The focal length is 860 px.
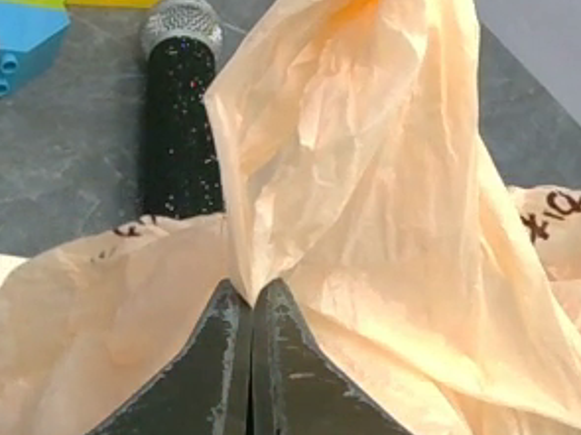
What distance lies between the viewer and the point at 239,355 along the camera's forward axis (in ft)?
0.361

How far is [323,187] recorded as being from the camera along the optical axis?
0.140 meters

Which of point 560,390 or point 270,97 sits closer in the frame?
point 270,97

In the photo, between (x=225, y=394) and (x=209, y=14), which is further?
(x=209, y=14)

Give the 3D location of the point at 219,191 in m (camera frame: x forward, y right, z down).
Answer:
(0.411, -0.034, -0.013)

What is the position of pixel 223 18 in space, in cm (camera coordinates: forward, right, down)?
(60.5, -4.8, -14.2)

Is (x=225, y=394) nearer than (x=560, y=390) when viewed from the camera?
Yes

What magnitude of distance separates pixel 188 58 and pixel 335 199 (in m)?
0.350

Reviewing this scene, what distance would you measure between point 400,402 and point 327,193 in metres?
0.040

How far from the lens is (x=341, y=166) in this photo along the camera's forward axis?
14.0 cm

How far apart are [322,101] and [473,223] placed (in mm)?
35

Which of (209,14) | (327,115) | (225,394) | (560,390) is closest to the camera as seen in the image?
(225,394)

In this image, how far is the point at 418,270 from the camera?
152 millimetres

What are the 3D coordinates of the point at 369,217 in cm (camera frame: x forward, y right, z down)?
(14.8, 1.3, 0.0)

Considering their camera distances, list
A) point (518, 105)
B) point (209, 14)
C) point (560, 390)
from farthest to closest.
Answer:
point (518, 105) → point (209, 14) → point (560, 390)

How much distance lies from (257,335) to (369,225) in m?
0.039

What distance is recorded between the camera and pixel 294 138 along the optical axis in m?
0.139

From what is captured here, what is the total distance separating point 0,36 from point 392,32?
0.331 m

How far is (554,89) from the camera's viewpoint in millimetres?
863

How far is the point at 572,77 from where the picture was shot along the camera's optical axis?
0.849m

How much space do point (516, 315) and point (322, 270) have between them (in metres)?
0.039

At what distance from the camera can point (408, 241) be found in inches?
5.92

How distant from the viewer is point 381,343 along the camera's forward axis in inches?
5.97
